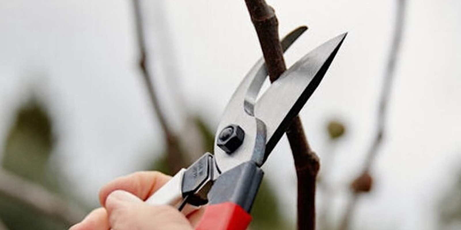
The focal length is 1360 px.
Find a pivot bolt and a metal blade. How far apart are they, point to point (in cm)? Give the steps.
Pivot bolt: pixel (230, 138), depth ≈ 66.9 cm
Metal blade: pixel (294, 90), depth ≈ 64.0 cm
Difference in the image plane ≈ 3.8 cm
Depth difference = 66.9 − 64.0 = 2.9 cm
Total distance = √(difference in the image plane² + depth difference²) = √(3.8² + 2.9²) = 4.8 cm
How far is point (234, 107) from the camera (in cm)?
70.2
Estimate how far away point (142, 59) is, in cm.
84.1
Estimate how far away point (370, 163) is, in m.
0.867
